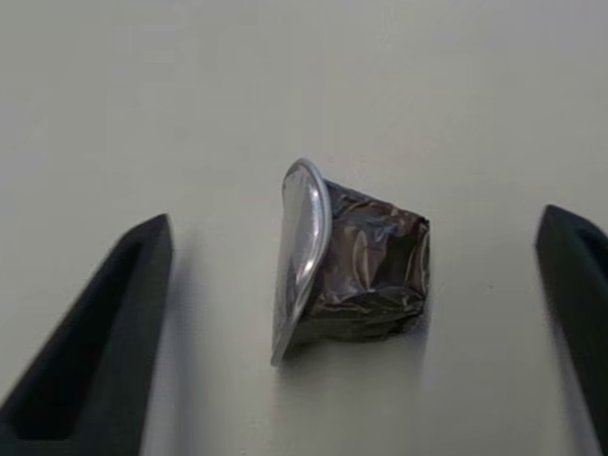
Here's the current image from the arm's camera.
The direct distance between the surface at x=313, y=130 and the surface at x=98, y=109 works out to 52 mm.
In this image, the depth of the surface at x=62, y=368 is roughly 88 mm.
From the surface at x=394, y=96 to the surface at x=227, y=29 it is 44 mm.
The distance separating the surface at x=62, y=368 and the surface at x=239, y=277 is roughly 49 mm.
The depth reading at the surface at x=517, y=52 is 144 mm.
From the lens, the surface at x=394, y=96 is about 144 mm away.
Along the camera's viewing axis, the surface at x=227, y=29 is 156 mm out.
